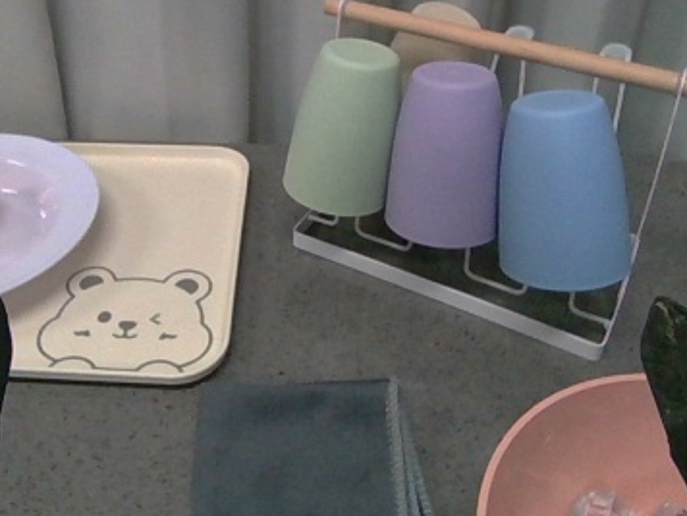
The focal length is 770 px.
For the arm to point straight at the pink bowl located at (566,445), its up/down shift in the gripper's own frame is 22.4 cm down.
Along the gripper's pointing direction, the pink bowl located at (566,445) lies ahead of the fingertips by 15.8 cm.
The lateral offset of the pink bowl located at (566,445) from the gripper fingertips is 13.7 cm right.
